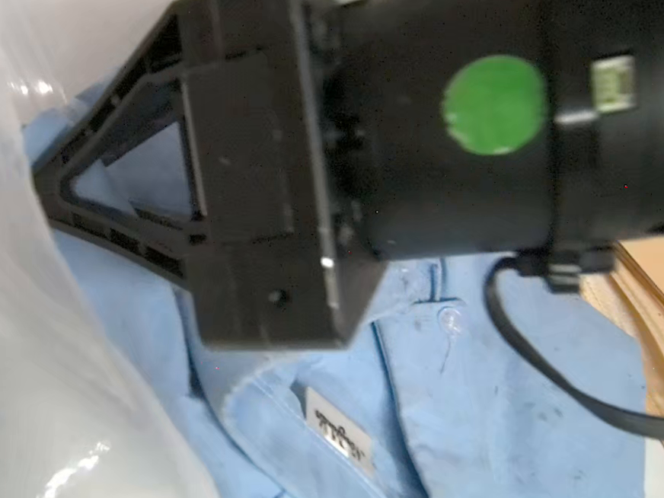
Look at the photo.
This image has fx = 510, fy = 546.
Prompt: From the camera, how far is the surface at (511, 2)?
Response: About 93 millimeters.

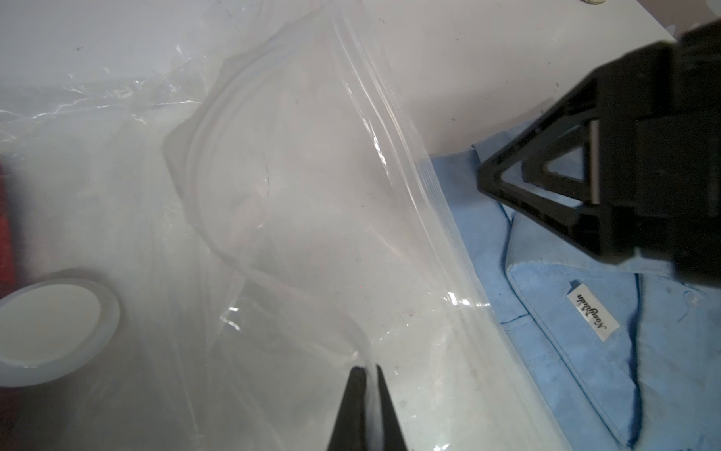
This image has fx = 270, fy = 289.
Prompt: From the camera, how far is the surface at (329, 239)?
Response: About 191 millimeters.

